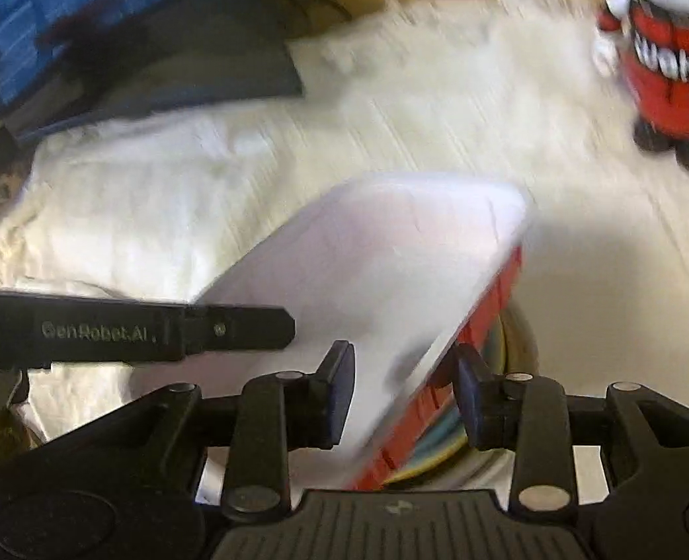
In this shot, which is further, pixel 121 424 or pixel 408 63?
pixel 408 63

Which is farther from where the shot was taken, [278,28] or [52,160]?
[52,160]

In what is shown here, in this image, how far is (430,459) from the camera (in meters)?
0.241

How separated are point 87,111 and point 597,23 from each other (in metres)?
0.673

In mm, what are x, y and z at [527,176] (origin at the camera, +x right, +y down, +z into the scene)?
(160, -90, 402)

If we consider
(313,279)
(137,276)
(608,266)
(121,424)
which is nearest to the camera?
(121,424)

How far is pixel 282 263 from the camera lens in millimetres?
205

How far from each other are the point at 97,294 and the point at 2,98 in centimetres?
51.6

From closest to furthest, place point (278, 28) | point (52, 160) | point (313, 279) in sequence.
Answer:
point (313, 279) → point (278, 28) → point (52, 160)

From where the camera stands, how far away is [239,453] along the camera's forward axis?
69 mm

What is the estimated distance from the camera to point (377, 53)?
0.460 metres

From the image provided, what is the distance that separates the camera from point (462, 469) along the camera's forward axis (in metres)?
0.253

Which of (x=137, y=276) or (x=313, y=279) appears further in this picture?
(x=137, y=276)

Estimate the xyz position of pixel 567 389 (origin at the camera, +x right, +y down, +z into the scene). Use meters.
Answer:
(0.149, 0.077, 0.304)

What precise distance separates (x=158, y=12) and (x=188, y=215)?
219mm

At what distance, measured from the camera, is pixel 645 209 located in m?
0.340

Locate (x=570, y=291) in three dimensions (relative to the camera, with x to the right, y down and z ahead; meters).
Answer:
(0.166, 0.011, 0.338)

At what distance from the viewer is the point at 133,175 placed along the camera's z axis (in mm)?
573

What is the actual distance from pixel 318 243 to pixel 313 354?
0.152 ft

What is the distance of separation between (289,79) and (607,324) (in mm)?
357

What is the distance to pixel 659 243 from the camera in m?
0.322

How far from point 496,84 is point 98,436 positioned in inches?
17.23

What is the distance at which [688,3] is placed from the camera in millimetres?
209
